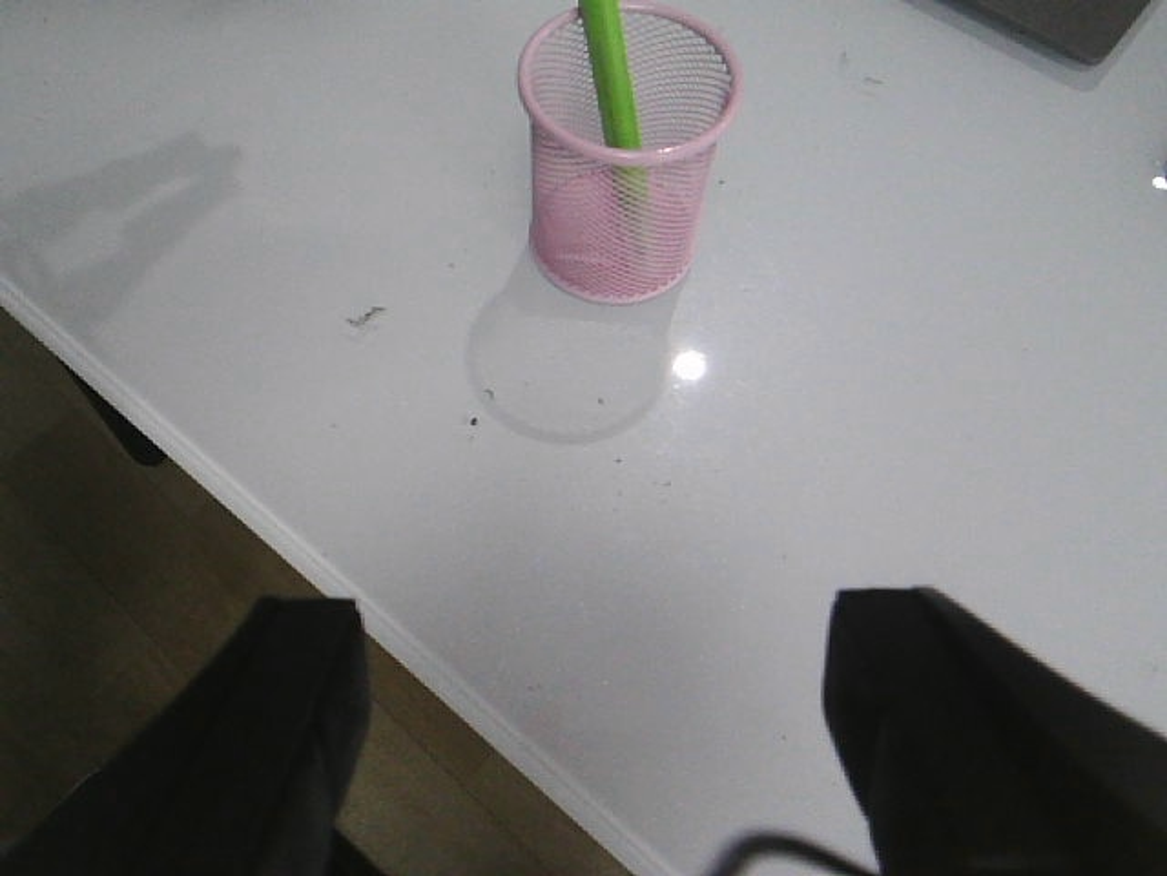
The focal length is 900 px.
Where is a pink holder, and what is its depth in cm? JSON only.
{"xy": [613, 210], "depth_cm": 36.9}
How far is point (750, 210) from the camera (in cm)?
45.3
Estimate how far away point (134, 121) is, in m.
0.47
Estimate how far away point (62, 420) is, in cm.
130.4
